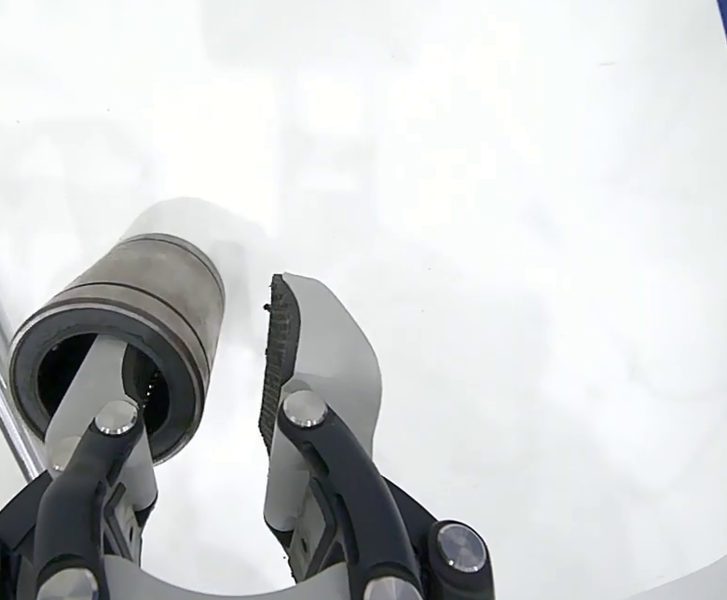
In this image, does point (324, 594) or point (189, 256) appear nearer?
point (324, 594)

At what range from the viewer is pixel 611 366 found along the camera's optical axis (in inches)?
8.17

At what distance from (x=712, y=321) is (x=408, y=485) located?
14.4cm

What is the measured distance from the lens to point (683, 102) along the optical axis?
17.1 cm

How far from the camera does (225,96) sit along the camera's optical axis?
0.141 metres

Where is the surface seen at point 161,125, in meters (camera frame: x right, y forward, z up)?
(-0.068, 0.140, 0.059)

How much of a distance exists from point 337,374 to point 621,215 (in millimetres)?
137

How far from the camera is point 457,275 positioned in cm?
18.0

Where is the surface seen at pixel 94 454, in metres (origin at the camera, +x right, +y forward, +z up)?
(-0.048, 0.071, -0.028)

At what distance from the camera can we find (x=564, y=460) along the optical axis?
22.4cm

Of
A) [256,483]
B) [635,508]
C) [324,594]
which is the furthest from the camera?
[635,508]

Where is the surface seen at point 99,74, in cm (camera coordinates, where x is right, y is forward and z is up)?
(-8.6, 13.0, 7.5)

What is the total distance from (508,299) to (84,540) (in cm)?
16.4

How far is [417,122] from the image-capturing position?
15.6 centimetres

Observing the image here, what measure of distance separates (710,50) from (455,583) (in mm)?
188

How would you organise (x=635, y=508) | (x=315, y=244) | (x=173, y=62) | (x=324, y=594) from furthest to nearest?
(x=635, y=508)
(x=315, y=244)
(x=173, y=62)
(x=324, y=594)

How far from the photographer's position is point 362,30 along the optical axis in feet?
0.468

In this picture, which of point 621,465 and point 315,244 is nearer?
point 315,244

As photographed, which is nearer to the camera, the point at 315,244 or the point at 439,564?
the point at 439,564

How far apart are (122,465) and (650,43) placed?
0.649 feet

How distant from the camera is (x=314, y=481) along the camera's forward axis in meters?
0.078

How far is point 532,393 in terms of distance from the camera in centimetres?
20.6

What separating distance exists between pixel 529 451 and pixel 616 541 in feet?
0.277
